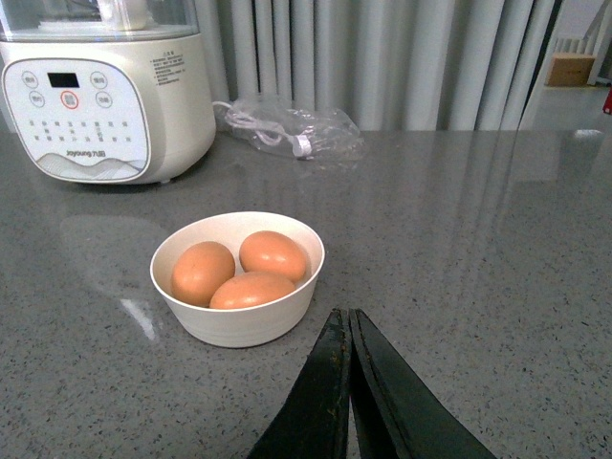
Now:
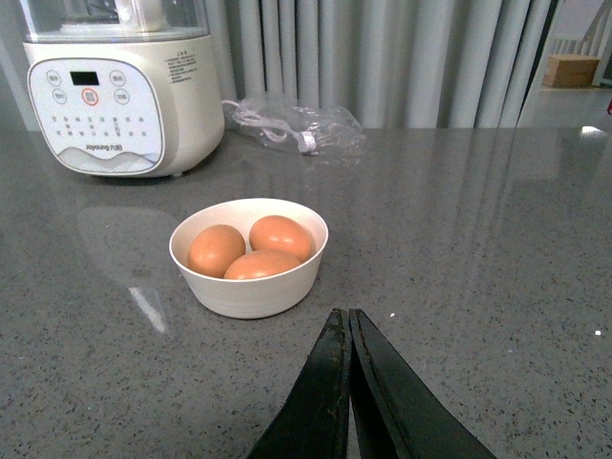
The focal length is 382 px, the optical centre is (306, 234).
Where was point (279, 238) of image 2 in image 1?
[271, 257]
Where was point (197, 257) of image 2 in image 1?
[181, 281]
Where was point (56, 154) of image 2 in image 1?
[35, 160]
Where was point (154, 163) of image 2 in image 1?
[140, 170]
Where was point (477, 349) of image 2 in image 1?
[488, 383]
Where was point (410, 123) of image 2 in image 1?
[409, 126]
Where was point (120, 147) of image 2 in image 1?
[103, 153]
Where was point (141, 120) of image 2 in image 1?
[124, 124]
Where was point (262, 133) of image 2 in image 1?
[255, 136]
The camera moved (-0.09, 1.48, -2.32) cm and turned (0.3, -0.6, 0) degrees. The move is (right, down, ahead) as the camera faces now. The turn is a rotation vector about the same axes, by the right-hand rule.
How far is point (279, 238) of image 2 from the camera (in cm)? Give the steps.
Same point in image 1: (271, 257)
Lens distortion: small
Corrected for the turn = (271, 257) rotated by (-0.3, 0.6, 0) degrees = (275, 259)
Parallax in y = 259 - 238 = 21 px
Pixels from centre = 259 - 234 = 25 px
Depth = (focal length · move down - pixels from centre · move ahead) / parallax = (382 · 1.48 - 25 · (-2.32)) / 21 = (565.36 - (-58)) / 21 = 623.36 / 21 = 29.7 cm
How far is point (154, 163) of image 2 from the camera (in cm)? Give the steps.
Same point in image 1: (140, 170)
Lens distortion: small
Corrected for the turn = (140, 170) rotated by (-0.3, 0.6, 0) degrees = (145, 172)
Parallax in x = 145 - 154 = -9 px, too small to triangulate
Estimated depth ≈ 44.4 cm
